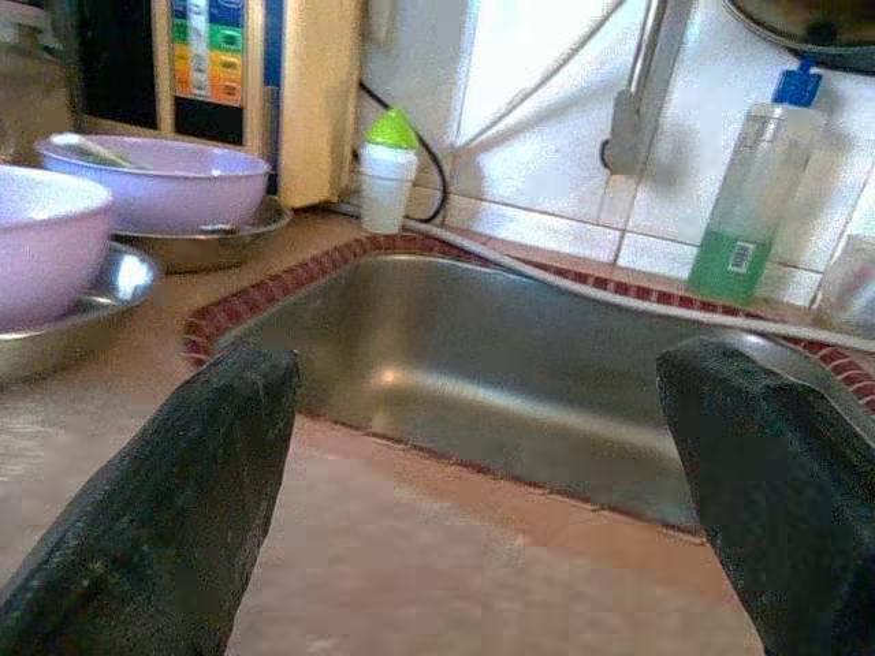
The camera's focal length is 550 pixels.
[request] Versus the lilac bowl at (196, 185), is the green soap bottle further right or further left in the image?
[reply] right
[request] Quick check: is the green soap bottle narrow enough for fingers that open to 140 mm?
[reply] Yes.
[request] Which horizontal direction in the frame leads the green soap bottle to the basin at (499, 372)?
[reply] left
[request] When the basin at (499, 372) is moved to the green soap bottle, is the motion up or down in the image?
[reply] up
